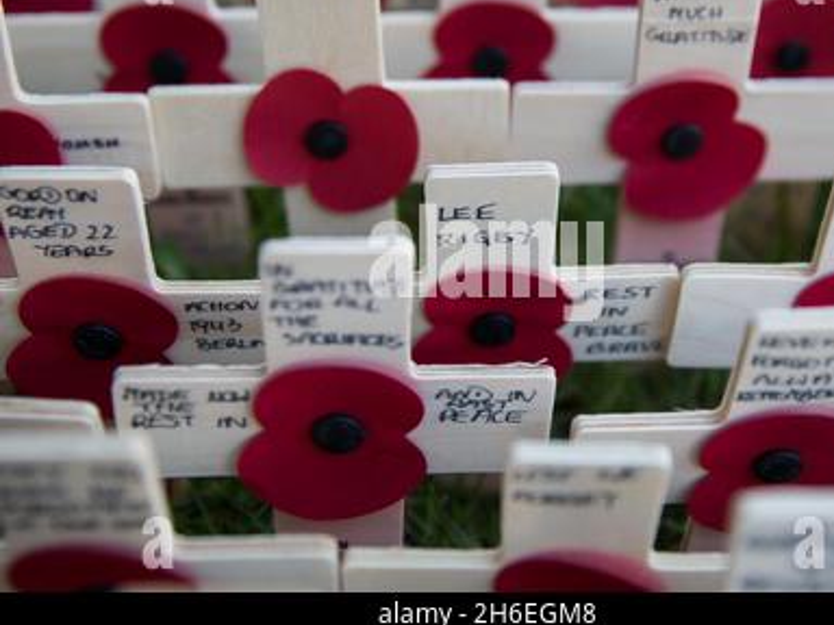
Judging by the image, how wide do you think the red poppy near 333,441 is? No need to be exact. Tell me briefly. Roughly 0.03 m.
